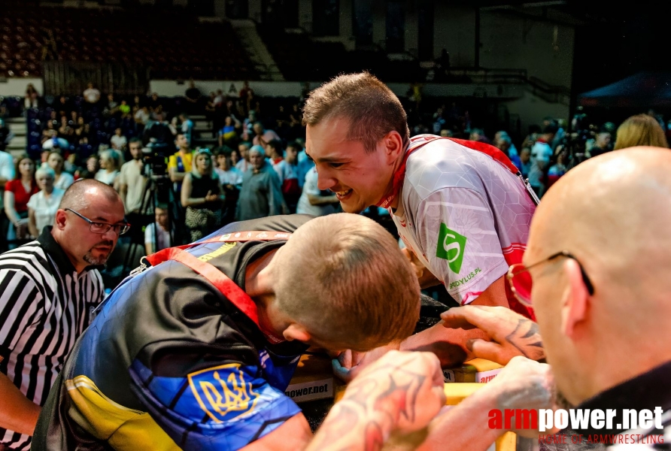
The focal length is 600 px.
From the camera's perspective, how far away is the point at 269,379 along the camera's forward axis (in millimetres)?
1216

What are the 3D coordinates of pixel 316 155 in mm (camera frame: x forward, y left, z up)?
(1800, 58, 213)

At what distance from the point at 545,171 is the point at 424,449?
783 cm

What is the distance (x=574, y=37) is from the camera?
39.6 feet

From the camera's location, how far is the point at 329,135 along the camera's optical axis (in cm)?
175

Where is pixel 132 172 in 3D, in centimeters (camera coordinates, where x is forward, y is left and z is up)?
(646, 220, 58)

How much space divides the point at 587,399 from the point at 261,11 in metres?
16.6

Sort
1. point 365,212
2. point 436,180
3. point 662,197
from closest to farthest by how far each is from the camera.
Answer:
point 662,197
point 436,180
point 365,212

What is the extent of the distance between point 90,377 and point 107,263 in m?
4.09

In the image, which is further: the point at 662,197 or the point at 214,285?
the point at 214,285

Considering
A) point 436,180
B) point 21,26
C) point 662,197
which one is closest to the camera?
point 662,197

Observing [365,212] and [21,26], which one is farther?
[21,26]

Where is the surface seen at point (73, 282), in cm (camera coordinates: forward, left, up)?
(243, 107, -23)

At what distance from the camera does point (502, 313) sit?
1.44m

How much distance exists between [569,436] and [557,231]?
54 centimetres

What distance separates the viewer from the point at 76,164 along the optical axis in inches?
313

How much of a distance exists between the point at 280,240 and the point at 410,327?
0.37 meters

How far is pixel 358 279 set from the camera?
99cm

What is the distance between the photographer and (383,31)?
50.3 feet

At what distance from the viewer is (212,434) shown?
100 centimetres

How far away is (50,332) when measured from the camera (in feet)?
7.47

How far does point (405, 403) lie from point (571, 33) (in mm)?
12951

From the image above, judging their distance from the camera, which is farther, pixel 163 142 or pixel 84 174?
pixel 84 174
